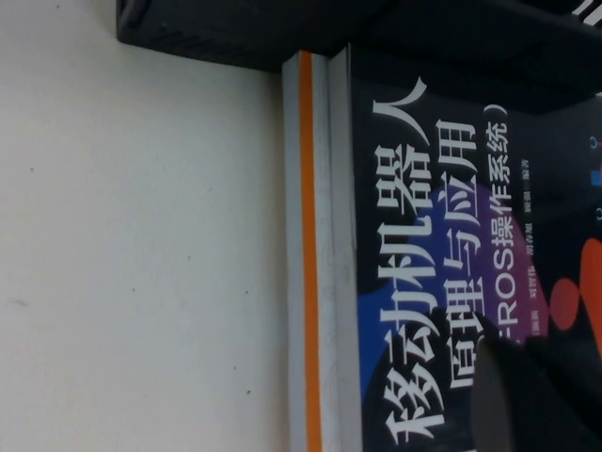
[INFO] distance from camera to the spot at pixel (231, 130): 27.4 cm
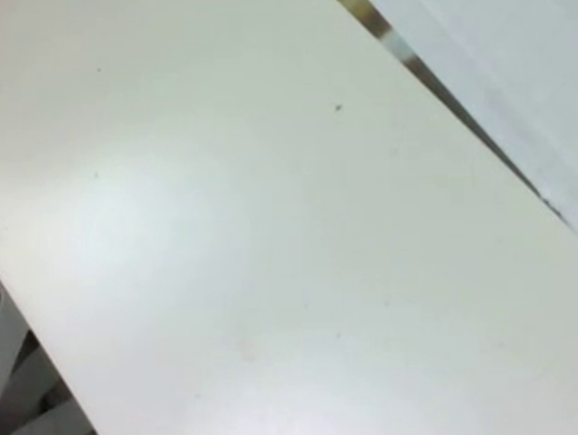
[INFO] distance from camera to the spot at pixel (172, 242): 30.8 cm
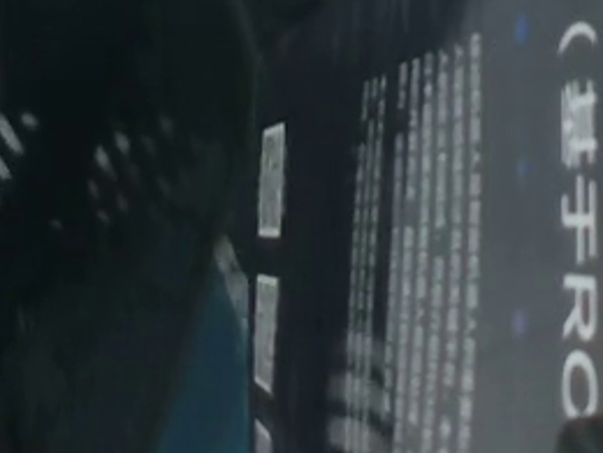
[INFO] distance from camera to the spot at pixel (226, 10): 45.7 cm
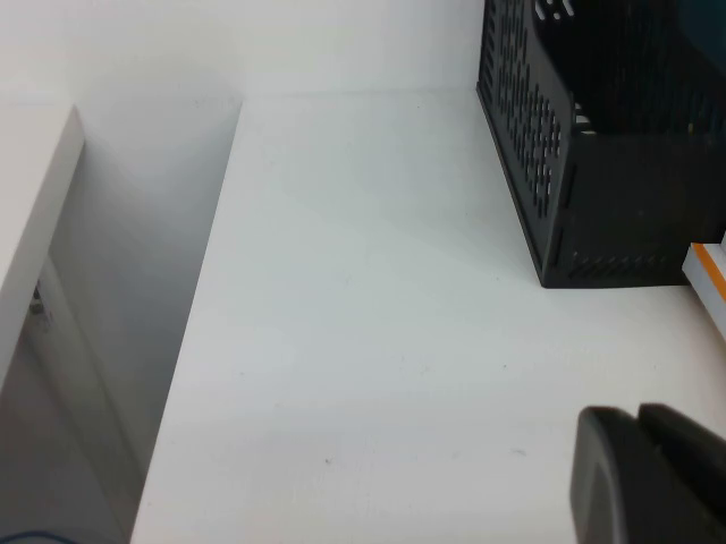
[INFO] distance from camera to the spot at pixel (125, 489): 83.2 cm
